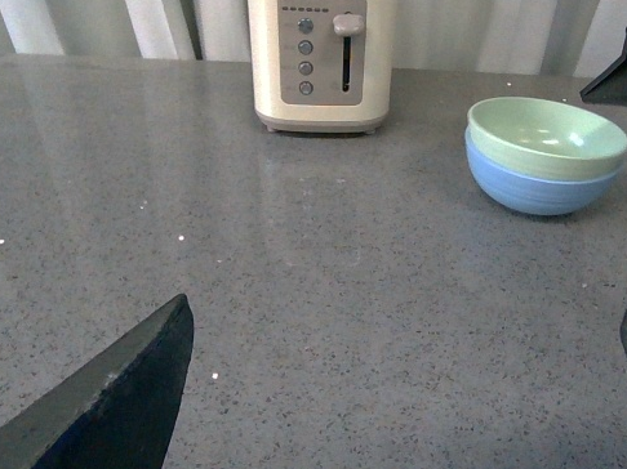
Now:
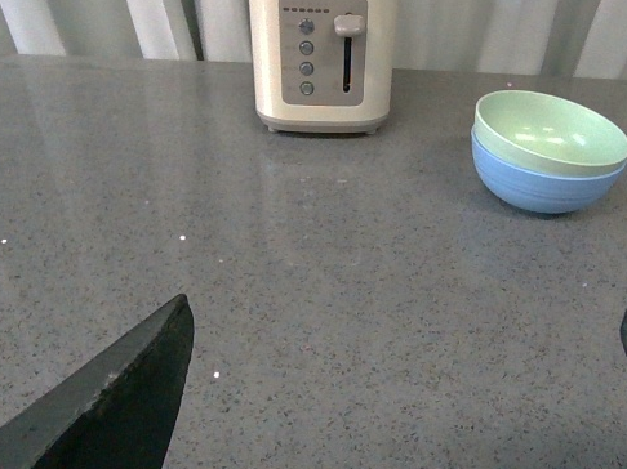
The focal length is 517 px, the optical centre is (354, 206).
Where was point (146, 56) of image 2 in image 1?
[145, 55]
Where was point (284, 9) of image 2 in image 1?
[283, 8]
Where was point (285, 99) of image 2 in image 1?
[284, 99]
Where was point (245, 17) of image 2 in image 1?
[244, 16]
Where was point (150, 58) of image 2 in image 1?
[148, 57]
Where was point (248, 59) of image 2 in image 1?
[247, 59]
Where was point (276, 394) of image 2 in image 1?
[275, 396]
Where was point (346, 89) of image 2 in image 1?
[345, 89]
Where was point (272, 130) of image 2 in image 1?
[271, 130]
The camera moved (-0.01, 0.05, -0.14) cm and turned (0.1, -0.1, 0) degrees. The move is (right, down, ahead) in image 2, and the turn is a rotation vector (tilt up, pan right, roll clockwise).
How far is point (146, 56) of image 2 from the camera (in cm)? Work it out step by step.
Match in image 1: (145, 55)
Lens distortion: small
Corrected for the turn = (145, 55) rotated by (-0.1, 0.1, 0) degrees = (146, 56)
Disparity in x = 146 - 146 = 0 px, too small to triangulate
Depth ~ 79.2 cm
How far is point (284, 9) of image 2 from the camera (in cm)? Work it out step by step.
Match in image 1: (283, 8)
Lens distortion: small
Corrected for the turn = (283, 8) rotated by (-0.1, 0.1, 0) degrees = (284, 9)
Disparity in x = 284 - 284 = 0 px, too small to triangulate
Depth ~ 49.1 cm
